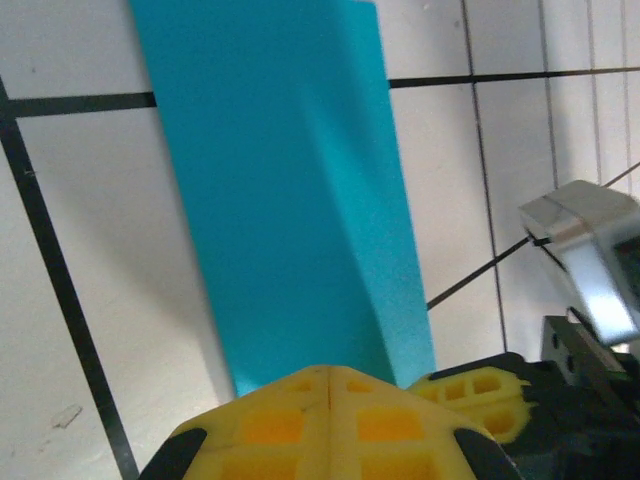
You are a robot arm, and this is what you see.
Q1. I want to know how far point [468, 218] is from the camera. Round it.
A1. About 20 centimetres.

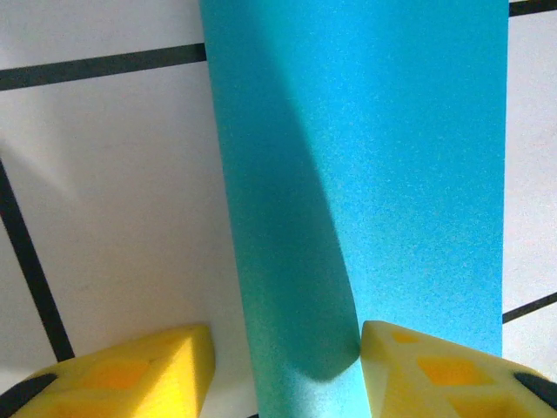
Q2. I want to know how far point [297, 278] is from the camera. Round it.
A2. About 9 centimetres.

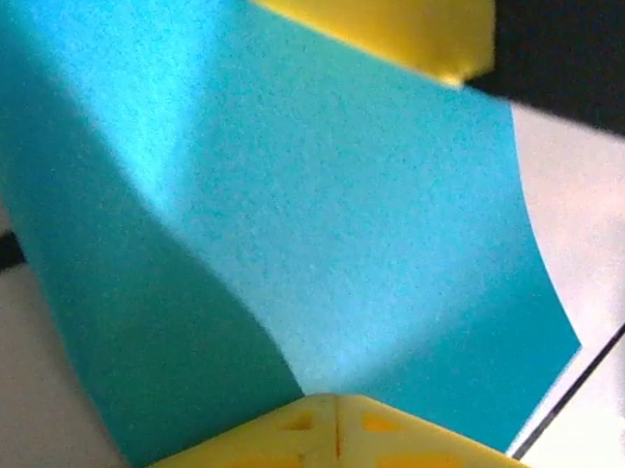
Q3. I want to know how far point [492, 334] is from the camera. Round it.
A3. About 13 centimetres.

